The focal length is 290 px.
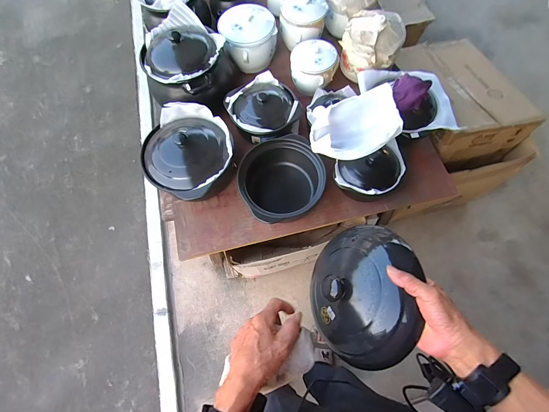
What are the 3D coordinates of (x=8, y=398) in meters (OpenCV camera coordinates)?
(-1.092, 0.793, 1.179)

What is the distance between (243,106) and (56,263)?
4.006 feet

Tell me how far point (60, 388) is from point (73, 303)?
338mm

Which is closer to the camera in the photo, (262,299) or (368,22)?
(368,22)

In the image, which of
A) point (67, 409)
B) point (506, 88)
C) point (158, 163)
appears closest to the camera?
point (158, 163)

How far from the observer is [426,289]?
39.1cm

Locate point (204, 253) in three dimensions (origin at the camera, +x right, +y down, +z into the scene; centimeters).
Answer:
(-21.5, 14.6, 87.5)

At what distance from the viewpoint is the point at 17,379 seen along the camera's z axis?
1199 mm

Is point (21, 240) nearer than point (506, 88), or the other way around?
point (506, 88)

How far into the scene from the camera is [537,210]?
1.433 metres

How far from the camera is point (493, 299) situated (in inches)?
50.02

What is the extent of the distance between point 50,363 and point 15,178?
991 mm

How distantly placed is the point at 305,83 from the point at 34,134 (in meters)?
1.618

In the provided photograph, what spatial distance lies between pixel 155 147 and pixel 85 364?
1.046 metres

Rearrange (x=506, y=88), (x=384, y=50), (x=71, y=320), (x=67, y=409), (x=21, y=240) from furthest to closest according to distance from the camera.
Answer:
(x=21, y=240) → (x=71, y=320) → (x=67, y=409) → (x=506, y=88) → (x=384, y=50)

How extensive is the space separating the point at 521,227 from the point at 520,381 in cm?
142.0

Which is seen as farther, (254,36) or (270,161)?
(254,36)

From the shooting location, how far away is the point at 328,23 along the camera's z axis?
1132 mm

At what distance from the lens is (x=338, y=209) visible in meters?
0.902

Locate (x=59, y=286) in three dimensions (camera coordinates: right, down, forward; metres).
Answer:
(-1.009, 0.380, 1.346)

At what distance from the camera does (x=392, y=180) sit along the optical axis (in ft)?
2.758

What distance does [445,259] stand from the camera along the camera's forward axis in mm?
1300

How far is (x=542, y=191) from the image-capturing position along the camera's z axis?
1.441 m
